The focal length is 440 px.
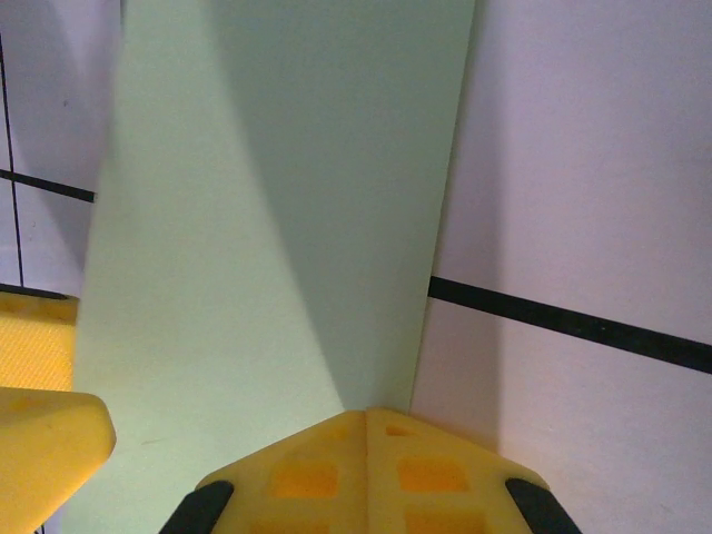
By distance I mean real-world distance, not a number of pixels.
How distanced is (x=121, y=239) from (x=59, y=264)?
5.6cm

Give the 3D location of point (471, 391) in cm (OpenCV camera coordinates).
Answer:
(2.1, 2.2, 8.0)

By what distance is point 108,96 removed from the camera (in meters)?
0.14

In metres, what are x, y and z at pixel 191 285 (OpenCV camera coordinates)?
(-0.046, 0.004, 0.124)

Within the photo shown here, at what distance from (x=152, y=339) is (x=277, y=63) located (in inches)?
3.71

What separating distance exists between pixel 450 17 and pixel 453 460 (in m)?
0.07

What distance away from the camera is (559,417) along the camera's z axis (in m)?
0.07

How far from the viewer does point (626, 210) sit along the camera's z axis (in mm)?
62

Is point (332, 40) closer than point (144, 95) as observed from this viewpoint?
Yes

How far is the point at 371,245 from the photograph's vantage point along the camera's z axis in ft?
0.29

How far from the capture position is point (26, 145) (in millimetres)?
181

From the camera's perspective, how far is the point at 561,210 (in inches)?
2.65

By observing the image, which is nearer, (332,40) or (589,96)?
(589,96)

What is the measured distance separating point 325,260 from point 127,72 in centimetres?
9.1

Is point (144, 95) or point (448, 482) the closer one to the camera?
point (448, 482)

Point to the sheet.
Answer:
(267, 223)

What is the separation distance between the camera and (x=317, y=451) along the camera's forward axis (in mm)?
72

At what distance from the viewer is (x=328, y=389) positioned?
0.10 meters
